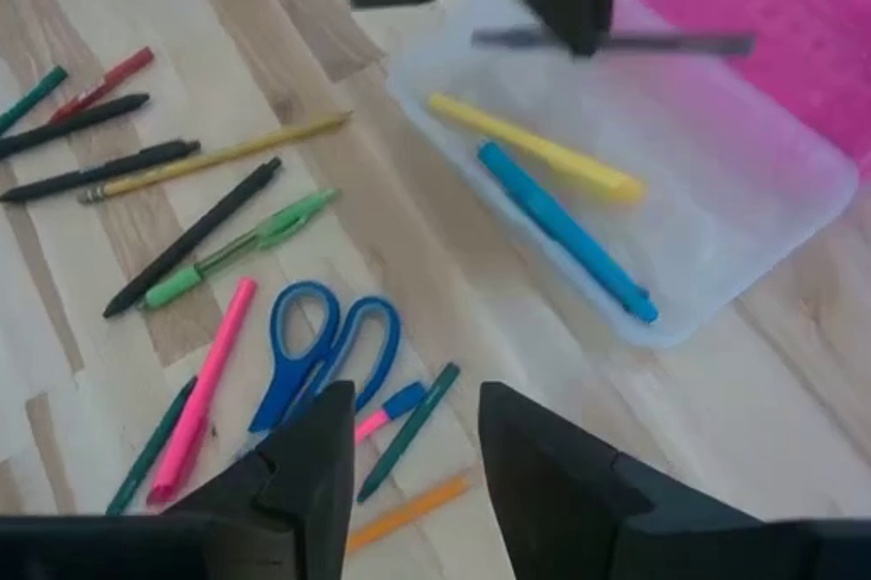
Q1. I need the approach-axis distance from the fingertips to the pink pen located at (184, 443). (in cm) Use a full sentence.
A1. Looking down the gripper's axis, the fingertips are behind the pink pen located at (184, 443) by 16.2cm.

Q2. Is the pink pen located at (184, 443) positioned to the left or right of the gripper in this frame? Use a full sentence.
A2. From the hand's current position, the pink pen located at (184, 443) is to the left.

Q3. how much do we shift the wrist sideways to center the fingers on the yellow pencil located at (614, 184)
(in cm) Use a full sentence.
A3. The left/right gap between the gripper fingers and the yellow pencil located at (614, 184) measures 12.5cm right.

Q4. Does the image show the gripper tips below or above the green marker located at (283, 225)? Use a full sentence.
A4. In the image, the gripper tips are below the green marker located at (283, 225).

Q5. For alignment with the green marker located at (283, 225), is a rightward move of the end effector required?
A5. no

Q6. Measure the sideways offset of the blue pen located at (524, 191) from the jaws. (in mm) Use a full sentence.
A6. The left-right offset of the blue pen located at (524, 191) with respect to the end effector is 78mm right.

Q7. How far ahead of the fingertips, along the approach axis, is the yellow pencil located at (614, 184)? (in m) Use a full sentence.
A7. Depth-wise, along the approach, the yellow pencil located at (614, 184) lies in front of the fingers by 0.210m.

